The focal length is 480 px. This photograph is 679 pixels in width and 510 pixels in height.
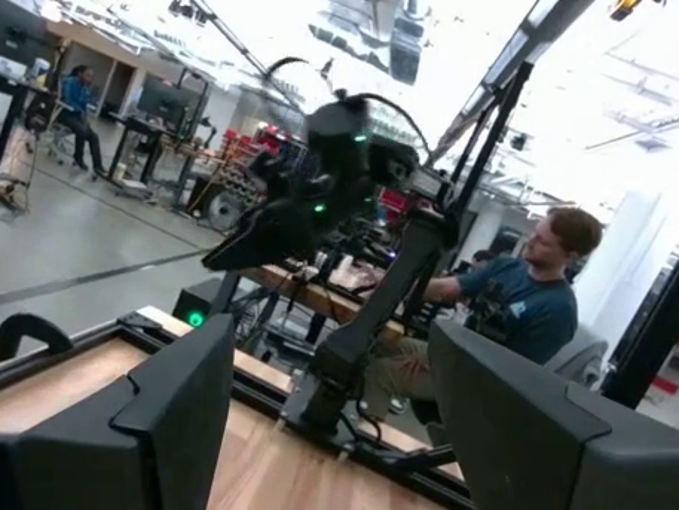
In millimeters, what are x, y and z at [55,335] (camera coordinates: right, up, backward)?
(-399, -113, -639)

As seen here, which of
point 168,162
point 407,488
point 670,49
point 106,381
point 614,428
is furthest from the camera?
point 168,162

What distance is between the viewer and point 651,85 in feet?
14.051

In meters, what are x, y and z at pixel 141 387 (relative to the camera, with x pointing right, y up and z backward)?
(-0.029, -0.020, -0.068)

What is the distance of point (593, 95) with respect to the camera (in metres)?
4.674

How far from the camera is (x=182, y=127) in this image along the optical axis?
5288 mm

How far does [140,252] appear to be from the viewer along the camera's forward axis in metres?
4.299

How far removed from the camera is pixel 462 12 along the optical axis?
423.6cm

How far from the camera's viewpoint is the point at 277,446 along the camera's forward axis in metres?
0.703

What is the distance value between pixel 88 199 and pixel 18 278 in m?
2.523

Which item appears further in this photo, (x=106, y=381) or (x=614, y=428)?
(x=106, y=381)

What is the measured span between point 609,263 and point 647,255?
0.891 feet

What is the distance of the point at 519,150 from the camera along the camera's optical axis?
5.134 m

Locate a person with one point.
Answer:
(546, 286)

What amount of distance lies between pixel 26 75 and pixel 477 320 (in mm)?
4103

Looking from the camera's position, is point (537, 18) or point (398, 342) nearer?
point (398, 342)

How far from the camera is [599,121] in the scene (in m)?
4.818

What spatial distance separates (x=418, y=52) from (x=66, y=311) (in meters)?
4.067
